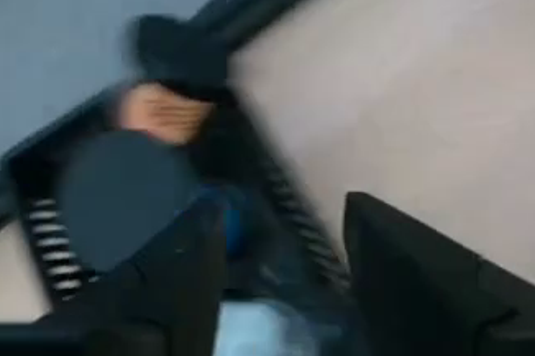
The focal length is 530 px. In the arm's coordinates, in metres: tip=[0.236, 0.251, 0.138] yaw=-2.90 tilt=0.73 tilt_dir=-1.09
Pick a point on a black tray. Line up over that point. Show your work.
Black tray: at (283, 197)
Spot straight below the gripper: (312, 256)
Error right in the picture ≈ -0.010 m
Error up in the picture ≈ 0.022 m
Picture right, in the arm's axes = (cos(yaw), sin(yaw)) = (cos(-2.90), sin(-2.90)) = (-0.971, -0.239)
Picture up, in the arm's axes = (-sin(yaw), cos(yaw)) = (0.239, -0.971)
Move = error right × picture right + error up × picture up = -0.010 × (-0.971, -0.239) + 0.022 × (0.239, -0.971) = (0.015, -0.019) m
New position = tip + move = (0.236, 0.251) + (0.015, -0.019) = (0.251, 0.232) m
Length of the move = √(0.015² + (-0.019)²) = 0.024 m
Lined up before the move (within 0.02 m)? 0.024 ≥ 0.02, so no
